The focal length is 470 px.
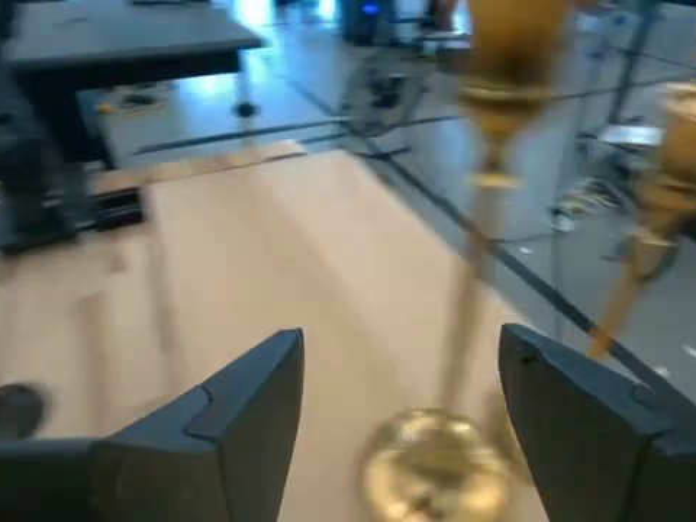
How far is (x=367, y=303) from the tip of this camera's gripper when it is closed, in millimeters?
190

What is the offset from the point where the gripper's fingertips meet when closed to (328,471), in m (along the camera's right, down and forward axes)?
(-0.022, 0.077, 0.102)

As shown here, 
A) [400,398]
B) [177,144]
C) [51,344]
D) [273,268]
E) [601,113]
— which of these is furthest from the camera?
[601,113]

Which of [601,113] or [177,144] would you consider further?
[601,113]

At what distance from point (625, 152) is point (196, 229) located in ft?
9.175

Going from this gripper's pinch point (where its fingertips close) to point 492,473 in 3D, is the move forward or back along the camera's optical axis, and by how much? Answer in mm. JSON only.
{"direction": "forward", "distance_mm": 97}

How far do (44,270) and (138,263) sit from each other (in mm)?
106

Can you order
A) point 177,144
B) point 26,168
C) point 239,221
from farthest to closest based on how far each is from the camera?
point 177,144 → point 26,168 → point 239,221

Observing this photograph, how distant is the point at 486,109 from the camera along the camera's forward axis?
3.99 inches

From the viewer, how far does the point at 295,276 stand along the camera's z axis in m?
0.321

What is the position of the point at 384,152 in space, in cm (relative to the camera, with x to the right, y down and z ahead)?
(22.0, -63.7, 276.3)

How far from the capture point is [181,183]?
0.423m

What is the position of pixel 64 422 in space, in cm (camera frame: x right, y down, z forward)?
(-23.7, 13.5, 39.6)

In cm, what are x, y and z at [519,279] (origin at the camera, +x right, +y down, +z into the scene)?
(68.6, 7.2, 184.6)

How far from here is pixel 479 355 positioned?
0.265 metres

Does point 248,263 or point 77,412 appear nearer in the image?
point 248,263

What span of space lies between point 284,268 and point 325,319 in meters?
0.057

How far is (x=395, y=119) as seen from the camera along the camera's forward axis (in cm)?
273.9

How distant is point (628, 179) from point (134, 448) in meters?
2.800

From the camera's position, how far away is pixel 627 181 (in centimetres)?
236.7

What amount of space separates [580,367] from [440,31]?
4700 mm

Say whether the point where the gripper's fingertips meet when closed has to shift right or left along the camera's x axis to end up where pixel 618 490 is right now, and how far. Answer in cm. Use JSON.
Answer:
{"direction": "right", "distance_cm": 2.5}

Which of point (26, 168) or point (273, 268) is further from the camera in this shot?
point (26, 168)

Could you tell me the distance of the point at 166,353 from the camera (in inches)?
17.92

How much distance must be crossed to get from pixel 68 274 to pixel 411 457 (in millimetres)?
497

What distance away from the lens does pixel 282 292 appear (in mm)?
307

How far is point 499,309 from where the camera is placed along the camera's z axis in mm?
296
